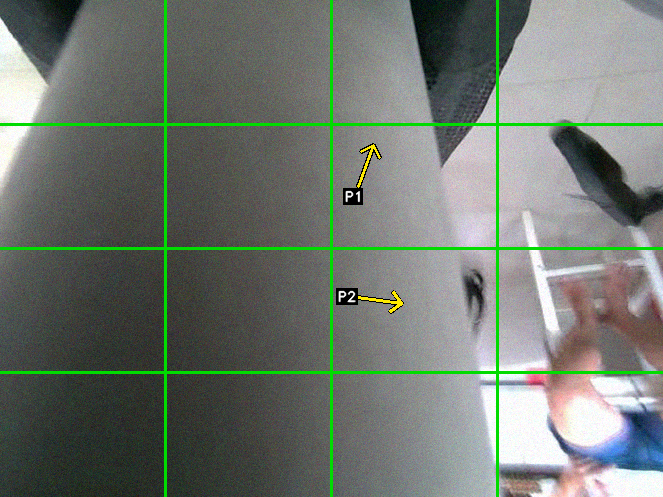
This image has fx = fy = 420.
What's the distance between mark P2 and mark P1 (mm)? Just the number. 20
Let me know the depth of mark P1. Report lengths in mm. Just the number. 52
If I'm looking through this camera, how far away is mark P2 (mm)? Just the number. 45
